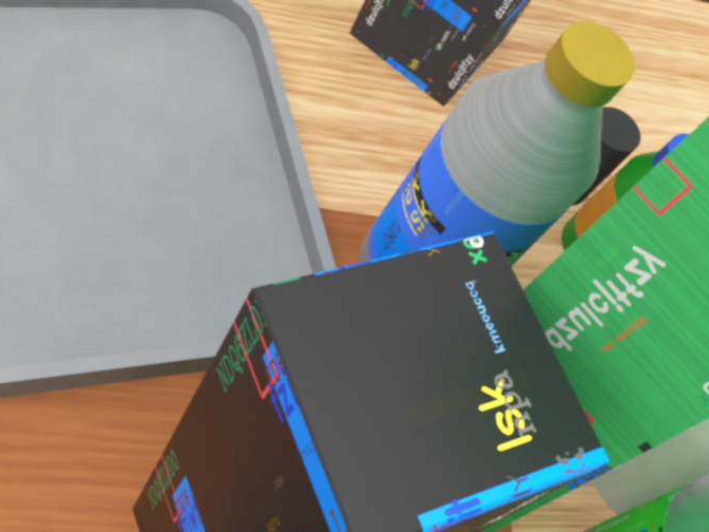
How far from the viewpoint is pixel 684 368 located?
243 mm

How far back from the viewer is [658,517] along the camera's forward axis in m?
0.398

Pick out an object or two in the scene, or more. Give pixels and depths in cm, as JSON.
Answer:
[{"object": "bottle", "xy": [510, 151], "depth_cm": 38.5}]

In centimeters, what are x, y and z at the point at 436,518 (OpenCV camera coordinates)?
(1.8, 5.6, 22.1)

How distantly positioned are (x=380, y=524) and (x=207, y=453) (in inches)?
3.62

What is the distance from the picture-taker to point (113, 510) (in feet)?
1.317

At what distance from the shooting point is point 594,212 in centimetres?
52.2

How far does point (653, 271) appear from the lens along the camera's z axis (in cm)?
23.4

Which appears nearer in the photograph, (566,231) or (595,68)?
(595,68)

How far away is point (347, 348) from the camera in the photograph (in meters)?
0.233

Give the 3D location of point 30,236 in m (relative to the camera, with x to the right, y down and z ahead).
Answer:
(-0.147, -0.013, 0.442)

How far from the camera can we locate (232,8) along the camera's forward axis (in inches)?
21.02

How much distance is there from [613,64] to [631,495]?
8.26 inches

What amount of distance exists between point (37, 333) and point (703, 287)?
29.3 centimetres

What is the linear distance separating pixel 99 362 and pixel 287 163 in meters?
0.149

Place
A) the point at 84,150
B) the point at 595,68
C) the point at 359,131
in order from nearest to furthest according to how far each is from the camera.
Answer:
1. the point at 595,68
2. the point at 84,150
3. the point at 359,131

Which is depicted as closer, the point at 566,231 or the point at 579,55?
the point at 579,55

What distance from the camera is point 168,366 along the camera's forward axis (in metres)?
0.426
